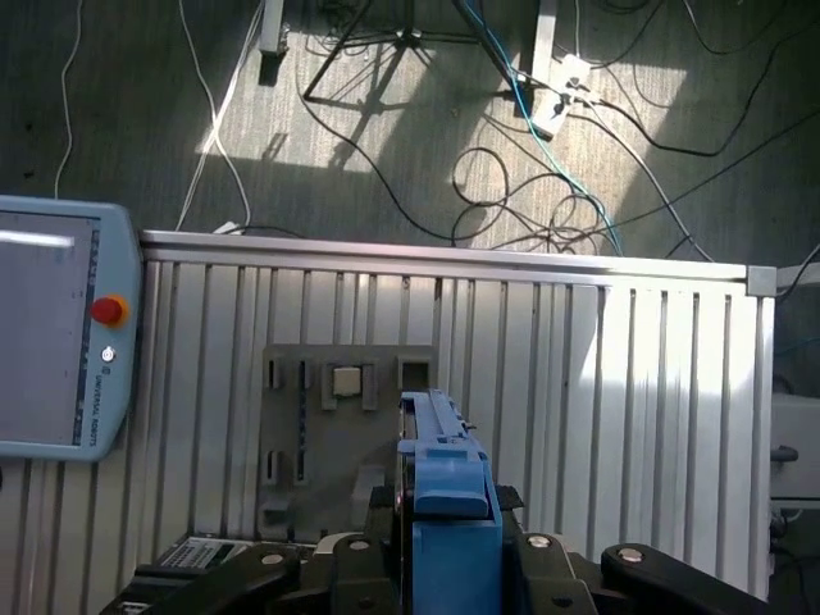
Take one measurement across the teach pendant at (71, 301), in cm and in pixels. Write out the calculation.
Actual size ≈ 29.8 cm
Edges: (71, 200), (71, 460)
Size in the image = 460 - 200 = 260 px
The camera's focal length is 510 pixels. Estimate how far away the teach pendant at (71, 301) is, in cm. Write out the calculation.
Distance = focal length · actual size / size in the image = 510 · 29.8 / 260 = 58.5 cm
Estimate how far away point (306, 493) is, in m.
0.594
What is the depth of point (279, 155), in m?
1.481
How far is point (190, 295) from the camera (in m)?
0.614
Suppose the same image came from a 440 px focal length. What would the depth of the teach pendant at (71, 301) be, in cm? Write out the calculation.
Distance = focal length · actual size / size in the image = 440 · 29.8 / 260 = 50.4 cm
